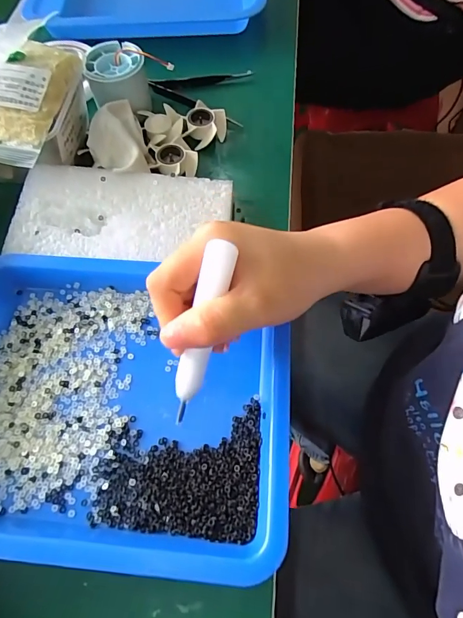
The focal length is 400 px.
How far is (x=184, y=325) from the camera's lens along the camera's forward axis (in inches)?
7.58

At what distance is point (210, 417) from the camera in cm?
26.0

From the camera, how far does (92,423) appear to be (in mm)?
258

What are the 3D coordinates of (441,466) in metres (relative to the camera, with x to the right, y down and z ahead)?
(0.108, 0.080, 0.216)

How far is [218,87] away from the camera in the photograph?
0.39 meters

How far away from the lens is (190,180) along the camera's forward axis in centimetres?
30.9

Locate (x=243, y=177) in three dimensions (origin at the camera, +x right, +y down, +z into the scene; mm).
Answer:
(10, -115, 340)

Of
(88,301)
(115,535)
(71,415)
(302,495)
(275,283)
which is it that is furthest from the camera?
(302,495)

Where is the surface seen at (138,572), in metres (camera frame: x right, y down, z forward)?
(-0.046, 0.127, 0.209)

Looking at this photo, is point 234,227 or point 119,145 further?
point 119,145

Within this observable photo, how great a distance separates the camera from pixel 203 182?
30.9cm

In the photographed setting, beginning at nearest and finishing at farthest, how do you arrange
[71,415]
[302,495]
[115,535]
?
[115,535] < [71,415] < [302,495]

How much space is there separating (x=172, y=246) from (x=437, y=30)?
26.25 inches

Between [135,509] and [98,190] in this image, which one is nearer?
[135,509]

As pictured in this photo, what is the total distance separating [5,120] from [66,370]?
183mm

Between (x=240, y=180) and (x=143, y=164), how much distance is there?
8.3cm

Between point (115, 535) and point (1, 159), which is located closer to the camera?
point (115, 535)

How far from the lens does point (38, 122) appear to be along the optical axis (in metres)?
0.28

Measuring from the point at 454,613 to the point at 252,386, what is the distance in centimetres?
14.5

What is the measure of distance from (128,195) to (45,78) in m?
0.11

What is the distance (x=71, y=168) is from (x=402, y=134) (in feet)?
2.37

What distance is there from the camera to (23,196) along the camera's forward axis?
0.987 feet

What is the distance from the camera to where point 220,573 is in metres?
0.21
